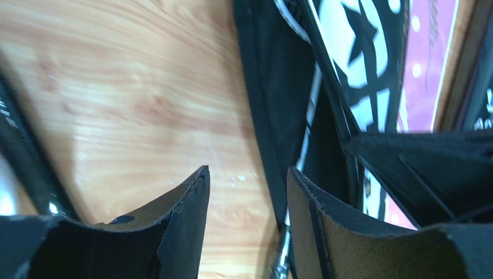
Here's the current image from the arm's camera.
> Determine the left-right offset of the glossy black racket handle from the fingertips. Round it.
From here, 18 centimeters to the left.
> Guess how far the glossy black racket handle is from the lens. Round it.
Looks like 19 centimeters.
